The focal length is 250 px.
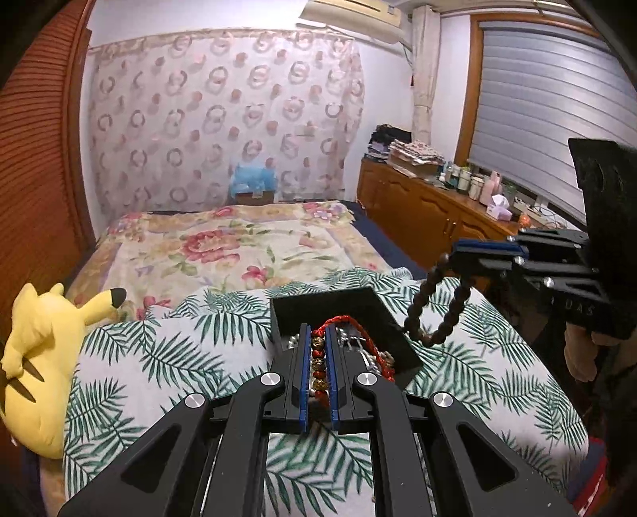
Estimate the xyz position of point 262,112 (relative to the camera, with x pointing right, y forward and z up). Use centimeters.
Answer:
(-43.9, 158.9, 123.5)

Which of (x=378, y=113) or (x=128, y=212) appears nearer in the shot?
(x=128, y=212)

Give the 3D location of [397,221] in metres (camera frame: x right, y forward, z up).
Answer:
(0.609, 1.801, 0.383)

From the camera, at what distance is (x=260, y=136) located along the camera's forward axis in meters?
1.703

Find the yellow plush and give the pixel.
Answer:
(36, 358)

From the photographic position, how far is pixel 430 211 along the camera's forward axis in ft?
4.798

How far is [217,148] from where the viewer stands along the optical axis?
5.316 feet

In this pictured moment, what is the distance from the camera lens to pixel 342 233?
1.216 meters

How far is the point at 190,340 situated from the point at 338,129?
6.720ft

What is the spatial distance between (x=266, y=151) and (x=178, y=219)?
1015 mm

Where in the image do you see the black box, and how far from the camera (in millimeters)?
(327, 308), 294 millimeters

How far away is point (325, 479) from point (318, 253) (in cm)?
89.5

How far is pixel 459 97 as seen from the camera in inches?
52.95

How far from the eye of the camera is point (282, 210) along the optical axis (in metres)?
1.322

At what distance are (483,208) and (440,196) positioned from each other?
11.46 inches

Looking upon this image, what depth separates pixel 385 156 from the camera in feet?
6.109

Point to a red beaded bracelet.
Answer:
(319, 365)

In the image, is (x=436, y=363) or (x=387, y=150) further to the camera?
(x=387, y=150)

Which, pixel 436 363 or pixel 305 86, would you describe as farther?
pixel 305 86

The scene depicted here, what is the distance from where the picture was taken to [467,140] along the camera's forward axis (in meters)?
1.454
